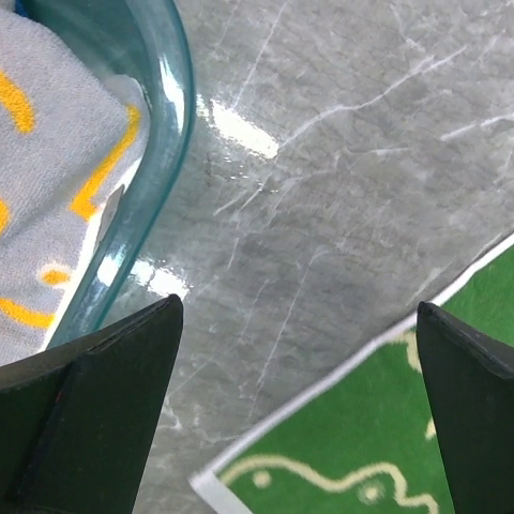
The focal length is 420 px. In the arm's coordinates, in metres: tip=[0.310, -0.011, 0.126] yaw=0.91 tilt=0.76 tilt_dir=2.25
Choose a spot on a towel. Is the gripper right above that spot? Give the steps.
Towel: at (60, 139)
Spot straight below the gripper: (267, 262)
Error right in the image ≈ -0.100 m
Error up in the image ≈ 0.064 m
Image right, in the arm's axes = (cos(yaw), sin(yaw)) = (cos(0.91), sin(0.91)) = (0.614, 0.790)
Image up, in the arm's axes = (-sin(yaw), cos(yaw)) = (-0.790, 0.614)
Move = error right × image right + error up × image up = -0.100 × (0.614, 0.790) + 0.064 × (-0.790, 0.614) = (-0.112, -0.040) m
Goal = tip + move = (0.310, -0.011) + (-0.112, -0.040) = (0.198, -0.051) m
Length of the move = √((-0.112)² + (-0.040)²) = 0.119 m
Lined up (within 0.02 m)? 0.119 ≥ 0.02, so no
